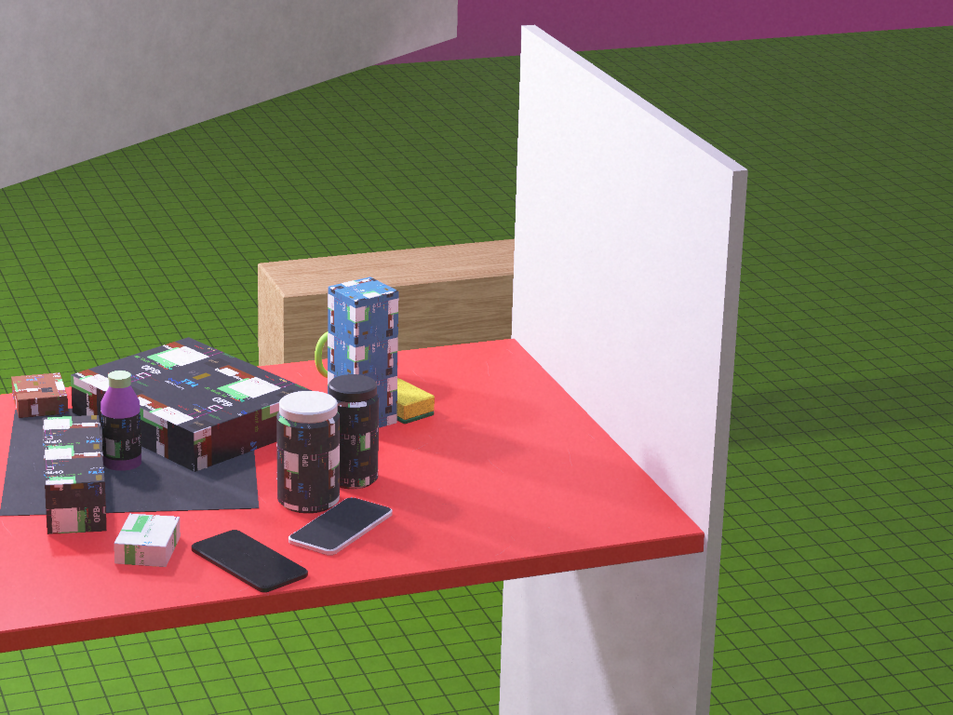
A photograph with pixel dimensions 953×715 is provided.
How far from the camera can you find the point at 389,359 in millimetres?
3322

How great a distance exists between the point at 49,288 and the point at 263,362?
125.0 cm

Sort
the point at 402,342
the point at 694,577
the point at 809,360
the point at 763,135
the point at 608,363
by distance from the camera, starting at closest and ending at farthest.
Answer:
the point at 694,577 < the point at 608,363 < the point at 402,342 < the point at 809,360 < the point at 763,135

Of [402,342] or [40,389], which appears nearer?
[40,389]

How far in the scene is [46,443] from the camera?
310.3 centimetres

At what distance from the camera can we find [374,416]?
3.136 meters

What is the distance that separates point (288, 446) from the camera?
3059mm

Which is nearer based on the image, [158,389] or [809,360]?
[158,389]

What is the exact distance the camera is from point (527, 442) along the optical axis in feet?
10.884

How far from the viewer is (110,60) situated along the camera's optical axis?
694.5 cm

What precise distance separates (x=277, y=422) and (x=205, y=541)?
0.186 metres

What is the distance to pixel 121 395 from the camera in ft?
10.383

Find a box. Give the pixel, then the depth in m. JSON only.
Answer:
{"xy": [365, 338], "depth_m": 3.283}

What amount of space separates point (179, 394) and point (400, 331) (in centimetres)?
155.6

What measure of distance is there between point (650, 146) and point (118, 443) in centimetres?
80.7

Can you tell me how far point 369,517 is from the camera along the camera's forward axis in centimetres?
306.9

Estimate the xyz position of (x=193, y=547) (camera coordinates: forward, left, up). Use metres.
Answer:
(2.979, 0.354, -0.238)

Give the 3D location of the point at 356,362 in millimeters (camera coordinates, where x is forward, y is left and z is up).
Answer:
(3288, 165, -7)
